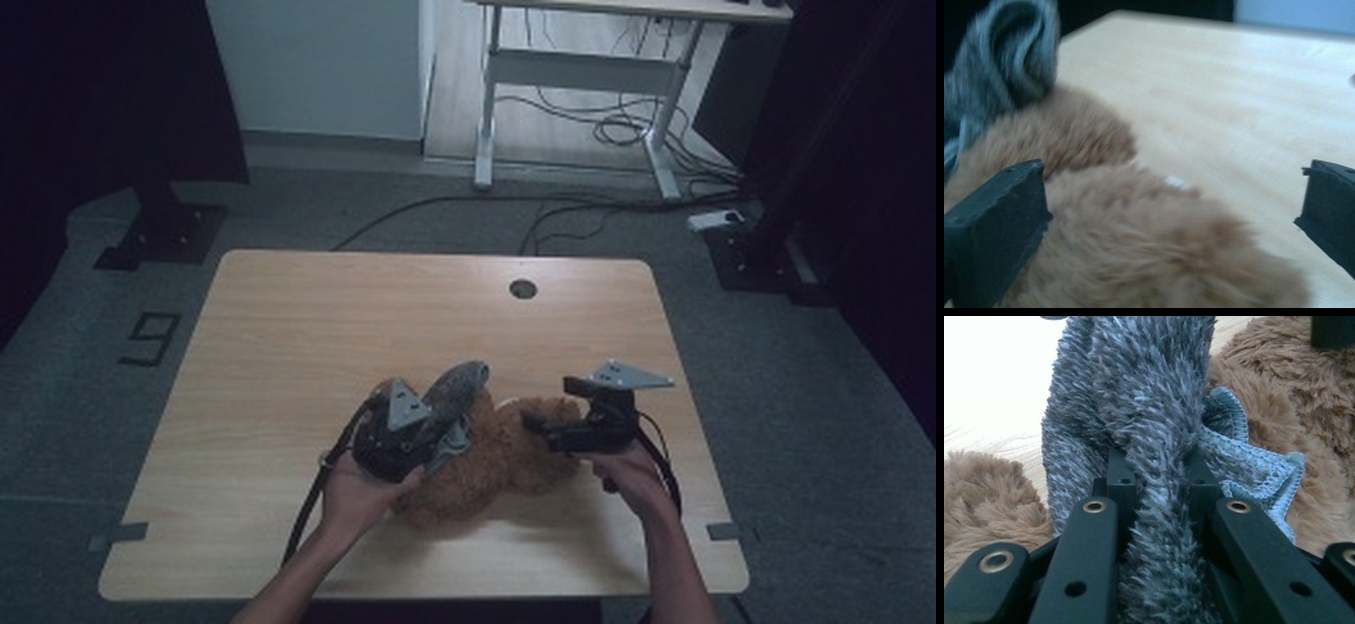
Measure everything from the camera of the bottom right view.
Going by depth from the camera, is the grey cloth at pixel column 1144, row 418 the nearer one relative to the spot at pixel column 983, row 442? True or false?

True

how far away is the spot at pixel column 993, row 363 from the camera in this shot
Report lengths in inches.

Its depth is about 12.4 inches.

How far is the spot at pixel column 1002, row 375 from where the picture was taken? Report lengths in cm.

It's roughly 30.3 centimeters from the lens.

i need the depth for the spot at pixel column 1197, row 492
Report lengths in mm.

Close to 84 millimeters.

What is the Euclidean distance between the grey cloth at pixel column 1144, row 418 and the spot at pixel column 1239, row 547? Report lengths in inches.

Estimated: 2.0 inches.

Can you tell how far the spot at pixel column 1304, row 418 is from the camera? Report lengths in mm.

Looks like 186 millimeters.

